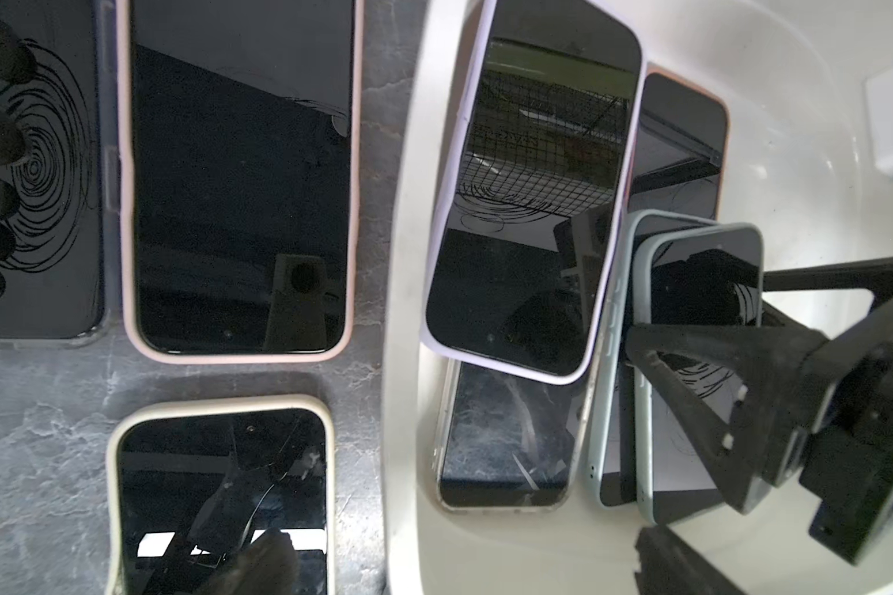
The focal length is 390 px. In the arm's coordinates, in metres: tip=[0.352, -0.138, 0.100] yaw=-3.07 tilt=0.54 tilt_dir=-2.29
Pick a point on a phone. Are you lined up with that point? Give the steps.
Phone: pixel (238, 126)
Where the gripper would land: (385, 420)
Error right in the image ≈ -0.053 m
Error up in the image ≈ 0.113 m
Image right, in the arm's axes = (cos(yaw), sin(yaw)) = (cos(-3.07), sin(-3.07)) = (-0.997, -0.072)
Image up, in the arm's axes = (-sin(yaw), cos(yaw)) = (0.072, -0.997)
Move = error right × image right + error up × image up = -0.053 × (-0.997, -0.072) + 0.113 × (0.072, -0.997) = (0.061, -0.109) m
Target = tip + move = (0.352, -0.138) + (0.061, -0.109) = (0.413, -0.247) m
Length of the move = √(0.061² + (-0.109)²) = 0.125 m
Lined up (within 0.02 m)? 0.125 ≥ 0.02, so no
